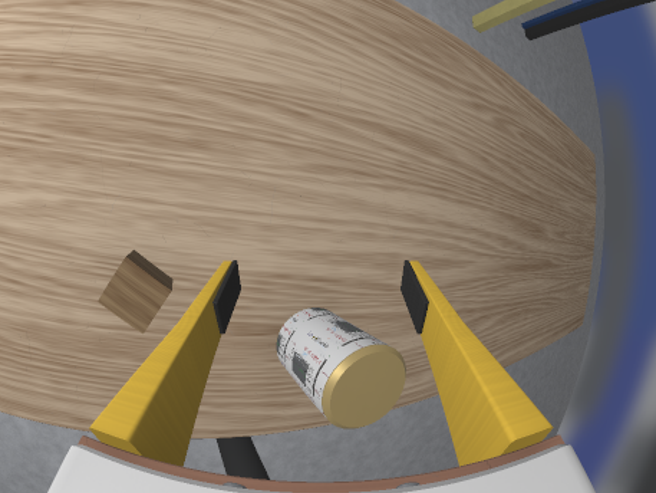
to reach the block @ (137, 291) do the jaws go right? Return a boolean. False
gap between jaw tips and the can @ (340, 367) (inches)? 3.3 in
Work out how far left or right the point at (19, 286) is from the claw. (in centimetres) Left 26.5 cm
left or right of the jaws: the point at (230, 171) Left
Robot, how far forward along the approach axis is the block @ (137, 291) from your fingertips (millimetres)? 33 mm
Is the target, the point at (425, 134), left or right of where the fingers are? Right
